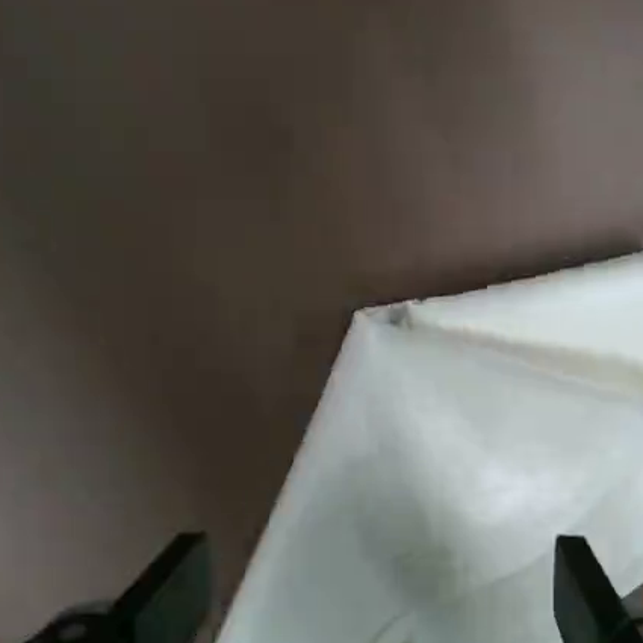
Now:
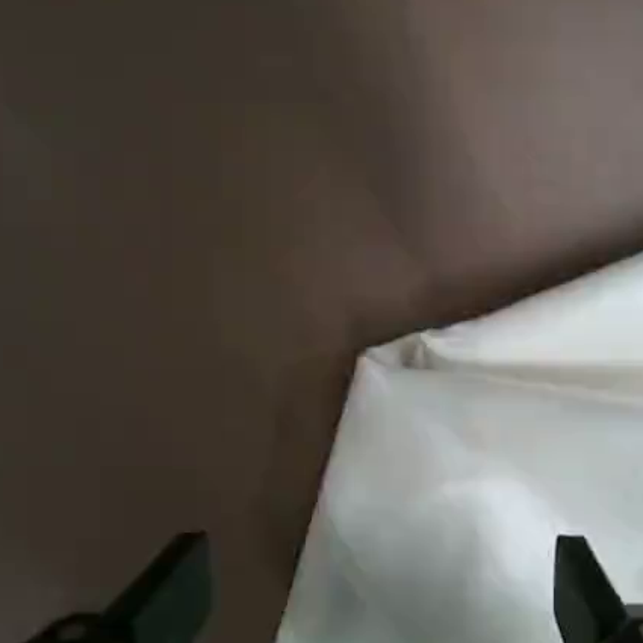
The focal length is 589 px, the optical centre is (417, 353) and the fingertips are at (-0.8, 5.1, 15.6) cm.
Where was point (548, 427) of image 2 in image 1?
[507, 389]
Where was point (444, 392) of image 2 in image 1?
[422, 349]
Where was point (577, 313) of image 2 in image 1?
[543, 302]
